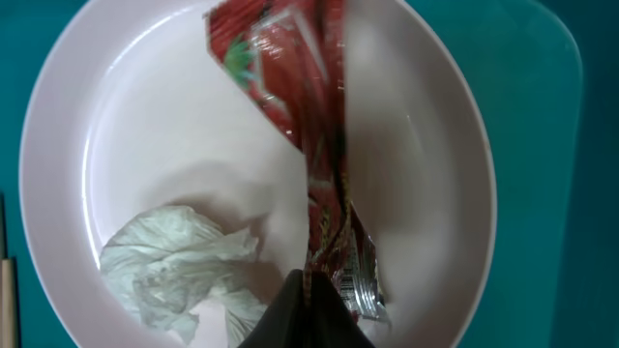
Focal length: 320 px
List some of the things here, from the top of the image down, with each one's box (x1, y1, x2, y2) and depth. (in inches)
white plate: [20, 0, 496, 348], 5.2 in
teal plastic tray: [0, 0, 619, 348], 4.3 in
crumpled white tissue: [100, 206, 266, 348], 4.9 in

